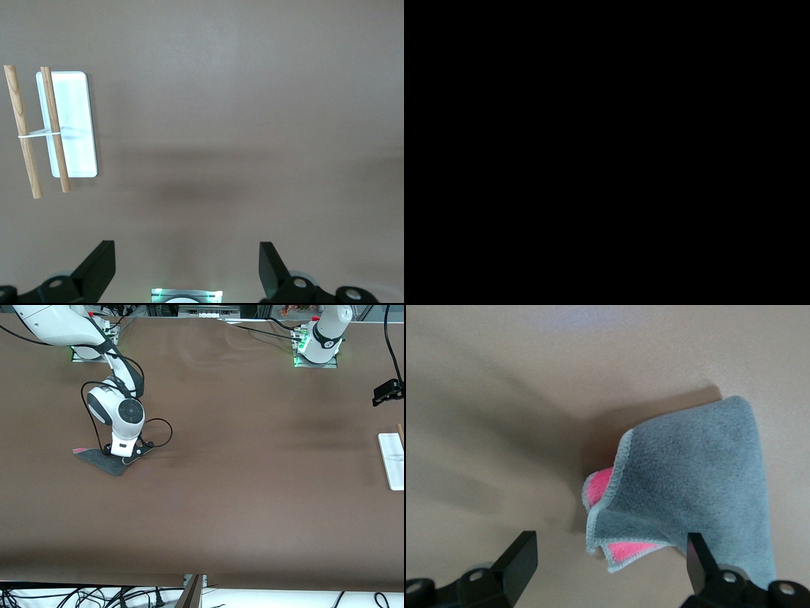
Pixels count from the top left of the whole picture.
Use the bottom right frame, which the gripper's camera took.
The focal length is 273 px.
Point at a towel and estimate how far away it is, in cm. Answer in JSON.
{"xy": [701, 474], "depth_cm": 15.8}
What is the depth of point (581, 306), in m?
0.134
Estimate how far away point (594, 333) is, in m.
0.141
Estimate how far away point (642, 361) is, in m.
0.152
